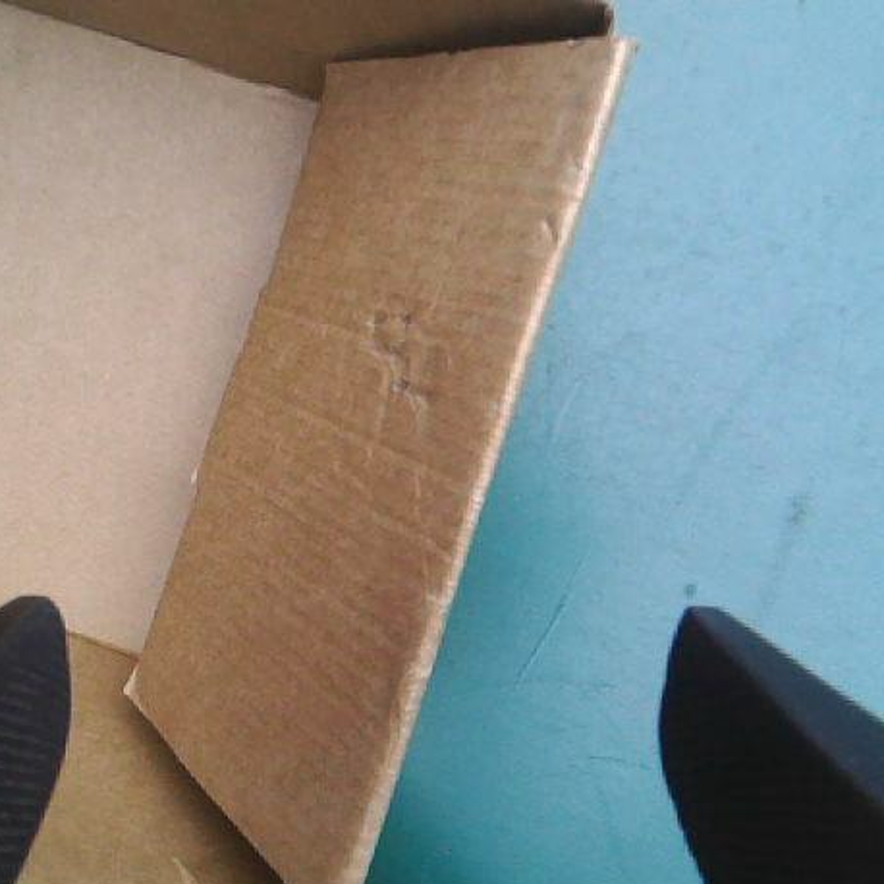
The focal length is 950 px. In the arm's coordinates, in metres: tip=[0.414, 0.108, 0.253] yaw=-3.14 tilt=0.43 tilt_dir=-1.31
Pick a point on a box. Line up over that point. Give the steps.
Box: at (35, 221)
Where the gripper would land: (398, 605)
Error right in the picture: about -0.122 m
Error up in the picture: about 0.101 m
Picture right, in the arm's axes = (cos(yaw), sin(yaw)) = (cos(-3.14), sin(-3.14)) = (-1.000, -0.002)
Picture up, in the arm's axes = (-sin(yaw), cos(yaw)) = (0.002, -1.000)
Move = error right * picture right + error up * picture up = -0.122 * (-1.000, -0.002) + 0.101 * (0.002, -1.000) = (0.122, -0.101) m
Target = tip + move = (0.414, 0.108) + (0.122, -0.101) = (0.536, 0.007) m
Length of the move = sqrt(0.122^2 + (-0.101)^2) = 0.158 m
Lined up before the move (within 0.02 m)? 0.158 >= 0.02, so no
